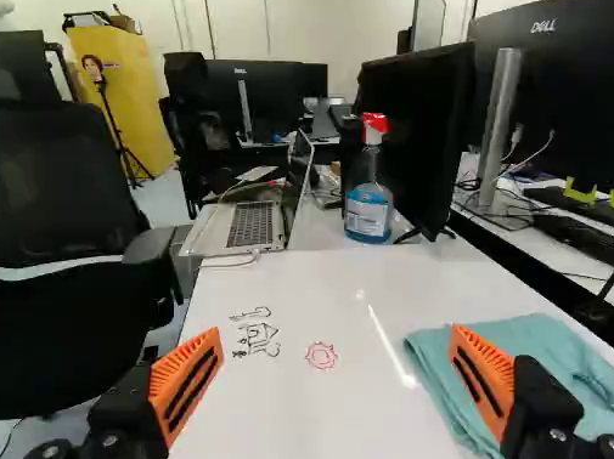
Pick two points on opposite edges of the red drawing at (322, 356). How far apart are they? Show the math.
True size ≈ 4.3 cm
Endpoints: (305, 356), (337, 356)
Size in the image = 337 − 305 = 32 px
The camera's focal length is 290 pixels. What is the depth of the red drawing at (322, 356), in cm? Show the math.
Distance = focal length × true size / size in the image = 290 × 4.3 / 32 = 39.0 cm
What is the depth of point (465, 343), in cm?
15.9
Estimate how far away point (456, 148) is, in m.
0.52
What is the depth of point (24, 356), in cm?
65.6
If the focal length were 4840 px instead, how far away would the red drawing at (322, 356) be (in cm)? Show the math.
Distance = focal length × true size / size in the image = 4840 × 4.3 / 32 = 650.4 cm
